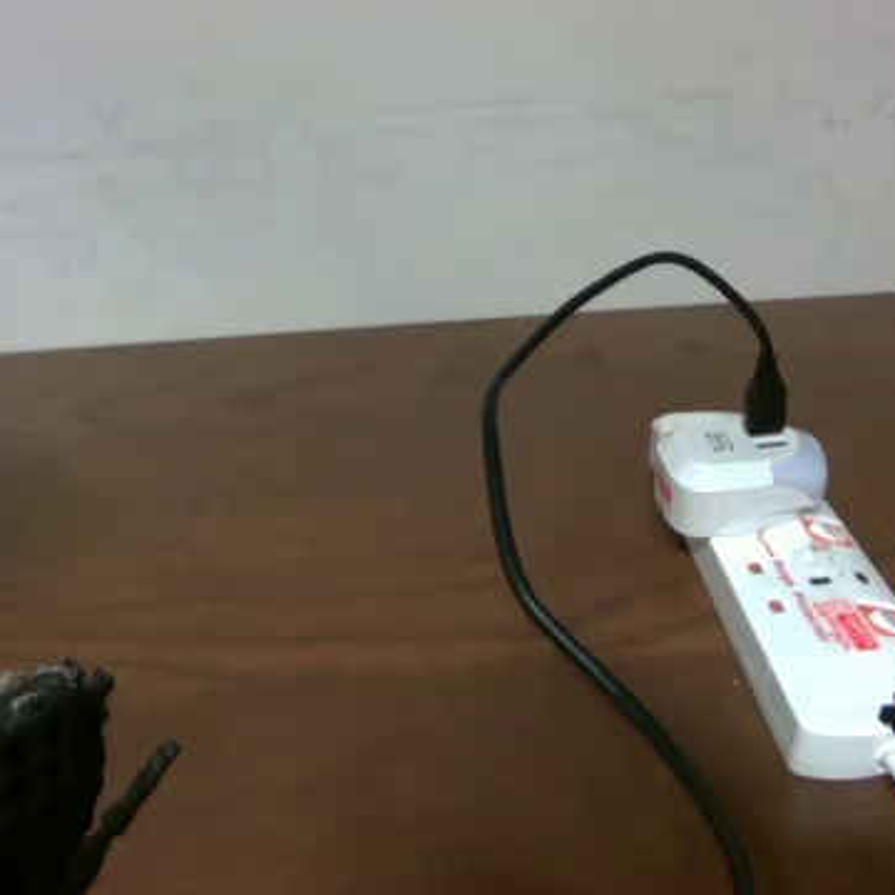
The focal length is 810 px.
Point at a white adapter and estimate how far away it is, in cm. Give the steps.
Position in the image: (739, 481)
Edges: (655, 474), (826, 474)
Apparent size = 826 - 655 = 171 px
Physical size ≈ 7.2 cm
Depth = focal length · physical size / apparent size = 810 · 7.2 / 171 = 34.1 cm
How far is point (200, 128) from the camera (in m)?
0.543
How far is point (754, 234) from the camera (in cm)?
60.7
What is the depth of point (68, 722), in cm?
8.6
